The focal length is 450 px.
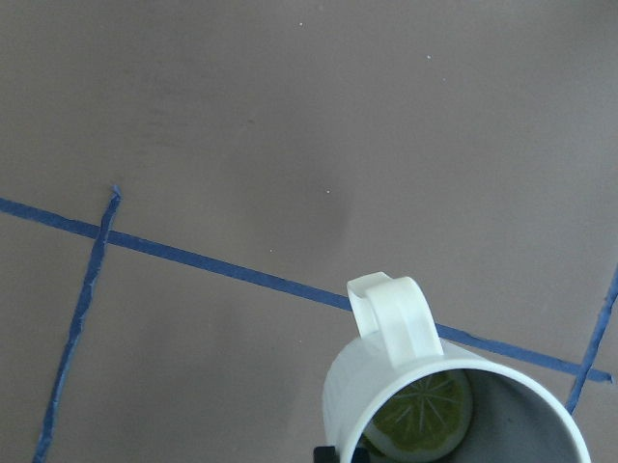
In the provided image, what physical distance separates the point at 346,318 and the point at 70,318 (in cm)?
20.5

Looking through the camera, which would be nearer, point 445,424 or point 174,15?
point 445,424

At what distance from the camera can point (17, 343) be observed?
0.33 meters

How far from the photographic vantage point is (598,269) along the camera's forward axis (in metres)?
0.37

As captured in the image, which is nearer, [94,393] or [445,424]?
[445,424]

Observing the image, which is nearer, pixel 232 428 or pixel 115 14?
pixel 115 14

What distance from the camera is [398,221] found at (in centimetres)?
34.5

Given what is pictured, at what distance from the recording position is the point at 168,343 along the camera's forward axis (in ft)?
1.11

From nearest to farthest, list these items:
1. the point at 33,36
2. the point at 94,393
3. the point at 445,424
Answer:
the point at 445,424 < the point at 33,36 < the point at 94,393

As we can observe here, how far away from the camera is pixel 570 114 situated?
34.9 cm

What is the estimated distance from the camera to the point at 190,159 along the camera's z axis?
32.5cm

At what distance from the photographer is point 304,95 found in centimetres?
32.8

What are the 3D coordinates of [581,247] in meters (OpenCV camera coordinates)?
(0.220, 0.011, 0.362)

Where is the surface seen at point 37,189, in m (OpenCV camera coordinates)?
(-0.192, -0.032, 0.317)

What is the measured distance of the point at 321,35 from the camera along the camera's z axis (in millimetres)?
324

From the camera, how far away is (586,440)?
0.38 metres

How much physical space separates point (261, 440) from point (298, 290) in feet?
0.41

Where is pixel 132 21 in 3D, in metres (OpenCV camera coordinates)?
(-0.122, -0.148, 0.311)

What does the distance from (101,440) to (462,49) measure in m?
0.40

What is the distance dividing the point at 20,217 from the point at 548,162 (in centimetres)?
39.6

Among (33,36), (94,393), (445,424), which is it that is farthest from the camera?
(94,393)

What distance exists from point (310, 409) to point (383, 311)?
22.5 centimetres

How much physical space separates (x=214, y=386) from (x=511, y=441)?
22.7cm
